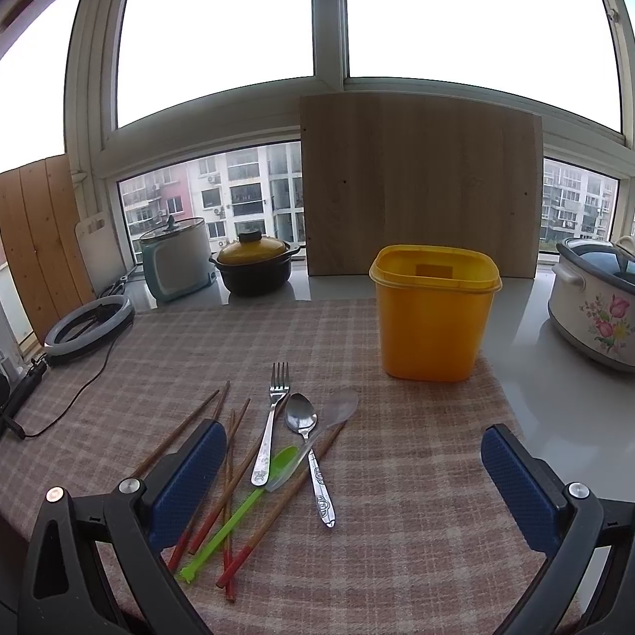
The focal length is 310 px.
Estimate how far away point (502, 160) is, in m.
0.552
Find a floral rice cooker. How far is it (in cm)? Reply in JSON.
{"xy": [614, 308], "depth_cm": 31.7}
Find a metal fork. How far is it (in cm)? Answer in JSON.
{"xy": [271, 424], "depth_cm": 31.9}
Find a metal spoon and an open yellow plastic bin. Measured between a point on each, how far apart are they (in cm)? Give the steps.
Metal spoon: at (301, 414), depth: about 33.5 cm
Open yellow plastic bin: at (432, 314), depth: about 31.8 cm
Difference in the image plane: about 17.9 cm
Depth difference = 33.5 - 31.8 = 1.7 cm
Distance = sqrt(difference in the image plane^2 + depth difference^2) = sqrt(17.9^2 + 1.7^2) = 18.0 cm
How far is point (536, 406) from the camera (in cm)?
33.0
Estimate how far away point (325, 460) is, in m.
0.289
